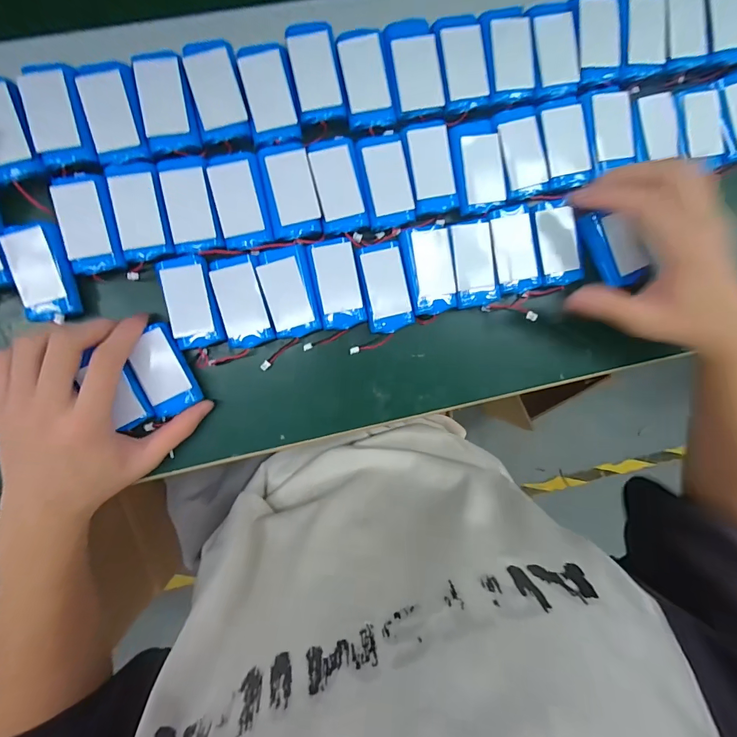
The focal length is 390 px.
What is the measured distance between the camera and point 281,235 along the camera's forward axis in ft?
0.97

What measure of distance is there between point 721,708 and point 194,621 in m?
0.32

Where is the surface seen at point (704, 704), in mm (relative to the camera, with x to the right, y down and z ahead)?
(148, 148, 170)

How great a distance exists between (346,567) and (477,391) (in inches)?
6.93

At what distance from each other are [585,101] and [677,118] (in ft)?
0.25

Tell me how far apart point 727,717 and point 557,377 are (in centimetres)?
22.6

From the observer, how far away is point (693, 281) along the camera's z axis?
281 millimetres

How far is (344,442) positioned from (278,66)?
1.157ft

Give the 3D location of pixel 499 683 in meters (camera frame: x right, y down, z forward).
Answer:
(0.061, 0.148, 0.182)

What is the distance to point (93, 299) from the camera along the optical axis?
299 mm

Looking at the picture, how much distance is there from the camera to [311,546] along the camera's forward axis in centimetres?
30.9

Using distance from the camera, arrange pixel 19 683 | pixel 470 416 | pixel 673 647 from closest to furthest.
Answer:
pixel 673 647 < pixel 19 683 < pixel 470 416

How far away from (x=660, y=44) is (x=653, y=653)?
0.43 m

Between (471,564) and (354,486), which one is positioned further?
(354,486)

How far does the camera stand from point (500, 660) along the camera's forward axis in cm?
19.1

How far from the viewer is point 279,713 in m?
0.20

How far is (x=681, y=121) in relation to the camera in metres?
0.31

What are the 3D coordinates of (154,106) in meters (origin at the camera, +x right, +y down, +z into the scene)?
(-0.151, -0.185, 0.274)

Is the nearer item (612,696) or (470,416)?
(612,696)

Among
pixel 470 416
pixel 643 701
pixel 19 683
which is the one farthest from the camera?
pixel 470 416

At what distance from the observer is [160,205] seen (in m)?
0.28

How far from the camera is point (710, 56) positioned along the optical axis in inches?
12.38

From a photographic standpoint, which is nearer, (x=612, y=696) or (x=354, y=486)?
(x=612, y=696)
